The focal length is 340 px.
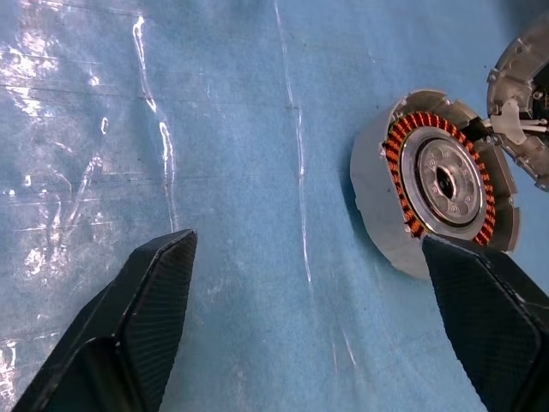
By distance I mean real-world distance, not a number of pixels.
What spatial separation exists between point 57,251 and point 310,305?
10.1 centimetres

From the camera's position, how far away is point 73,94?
128mm

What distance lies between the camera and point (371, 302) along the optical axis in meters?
0.165

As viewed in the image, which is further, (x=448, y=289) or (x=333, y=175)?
(x=333, y=175)

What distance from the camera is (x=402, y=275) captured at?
0.583 feet

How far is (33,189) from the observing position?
0.113 meters

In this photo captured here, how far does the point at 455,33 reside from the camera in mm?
264

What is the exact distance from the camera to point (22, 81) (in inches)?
4.75

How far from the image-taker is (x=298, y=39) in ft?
0.620

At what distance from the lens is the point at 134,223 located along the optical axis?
125 mm

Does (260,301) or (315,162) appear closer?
(260,301)

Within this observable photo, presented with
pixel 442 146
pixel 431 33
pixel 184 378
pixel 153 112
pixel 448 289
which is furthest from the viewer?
pixel 431 33

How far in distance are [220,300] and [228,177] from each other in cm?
5.2

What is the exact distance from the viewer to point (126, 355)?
2.36 inches

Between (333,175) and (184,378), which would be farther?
(333,175)

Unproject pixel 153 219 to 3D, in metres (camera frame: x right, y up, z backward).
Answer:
(-0.045, -0.005, -0.129)

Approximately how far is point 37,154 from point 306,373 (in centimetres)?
13.2

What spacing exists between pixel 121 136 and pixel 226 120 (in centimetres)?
4.6

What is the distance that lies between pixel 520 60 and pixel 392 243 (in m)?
0.104

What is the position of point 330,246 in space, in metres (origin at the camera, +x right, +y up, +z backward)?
(0.028, -0.020, -0.162)

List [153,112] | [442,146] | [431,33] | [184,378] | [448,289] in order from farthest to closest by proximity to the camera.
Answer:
[431,33] → [442,146] → [153,112] → [184,378] → [448,289]

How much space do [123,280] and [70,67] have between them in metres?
0.103

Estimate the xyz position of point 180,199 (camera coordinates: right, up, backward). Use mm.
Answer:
(-36, 2, -136)
